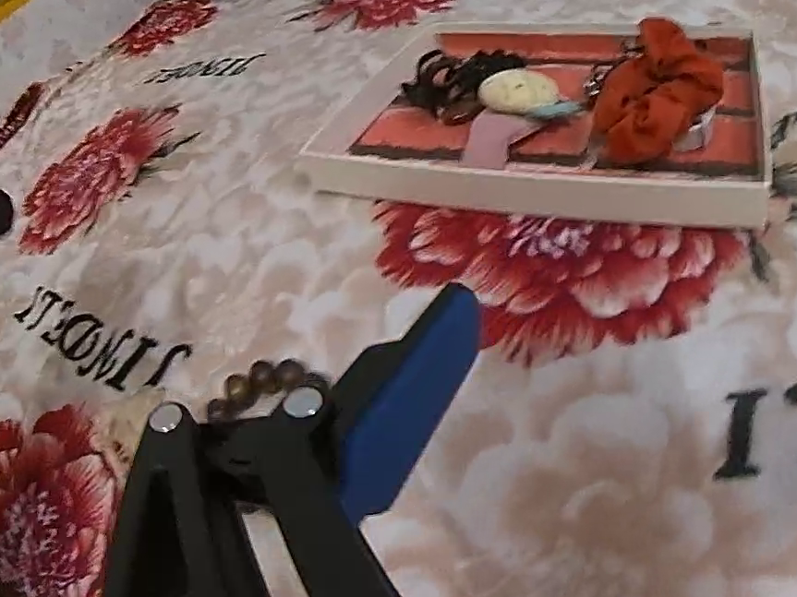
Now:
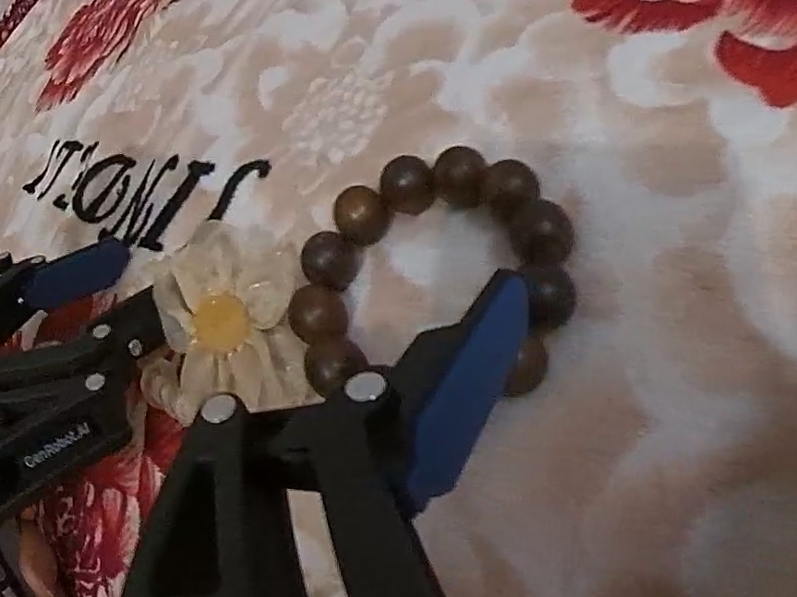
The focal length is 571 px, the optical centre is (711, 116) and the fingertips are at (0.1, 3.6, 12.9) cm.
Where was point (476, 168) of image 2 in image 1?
[297, 375]
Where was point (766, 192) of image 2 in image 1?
[450, 411]
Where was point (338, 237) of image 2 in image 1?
[226, 403]
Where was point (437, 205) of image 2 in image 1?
[281, 392]
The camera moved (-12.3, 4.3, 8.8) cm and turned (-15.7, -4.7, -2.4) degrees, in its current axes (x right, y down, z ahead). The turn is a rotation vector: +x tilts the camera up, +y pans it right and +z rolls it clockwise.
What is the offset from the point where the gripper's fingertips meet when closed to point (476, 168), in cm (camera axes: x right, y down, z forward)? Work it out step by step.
In image 1: (297, 375)
Lens distortion: too large to triangulate
Depth by eye ≈ 16.7 cm
Right of the camera ≈ -7.3 cm
Down from the camera ≈ 1.6 cm
Offset = (right, down, depth) − fingertips = (-7.3, 1.6, 16.7) − (0.1, 3.6, 12.9) = (-7.4, -2.0, 3.8) cm
Would the fingertips close on that exact spot? no
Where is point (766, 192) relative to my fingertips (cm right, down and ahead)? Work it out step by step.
In image 1: (450, 411)
Lens distortion: too large to triangulate
Depth by eye ≈ 17.3 cm
Right of the camera = (x − centre x) × depth ÷ focal length = (766 − 711) × 17.3 ÷ 571 = 1.7 cm
Down from the camera = (y − centre y) × depth ÷ focal length = (192 − 116) × 17.3 ÷ 571 = 2.3 cm
Offset = (right, down, depth) − fingertips = (1.7, 2.3, 17.3) − (0.1, 3.6, 12.9) = (1.6, -1.3, 4.4) cm
Would the fingertips close on that exact spot? no
